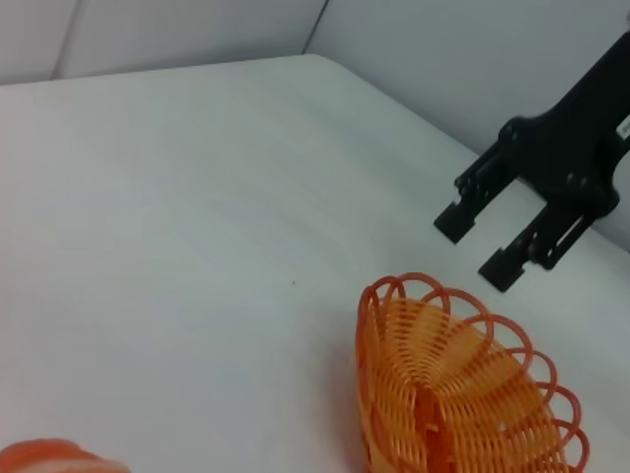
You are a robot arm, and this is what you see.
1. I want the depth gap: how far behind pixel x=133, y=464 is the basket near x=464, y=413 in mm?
105
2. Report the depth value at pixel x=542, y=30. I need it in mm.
842
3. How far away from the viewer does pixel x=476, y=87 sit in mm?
889
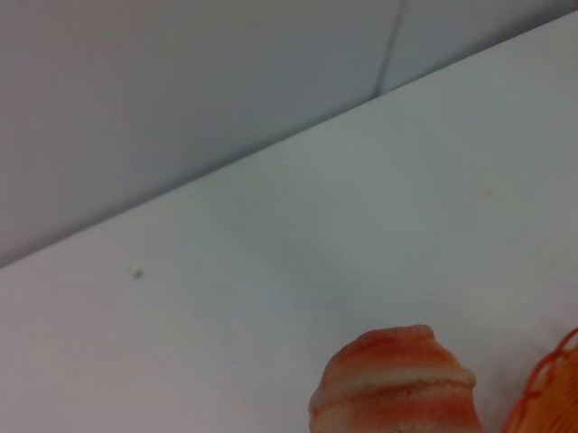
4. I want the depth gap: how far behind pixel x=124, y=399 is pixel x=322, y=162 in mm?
147
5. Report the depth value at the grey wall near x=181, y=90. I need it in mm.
368
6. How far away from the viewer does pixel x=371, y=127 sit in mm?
500
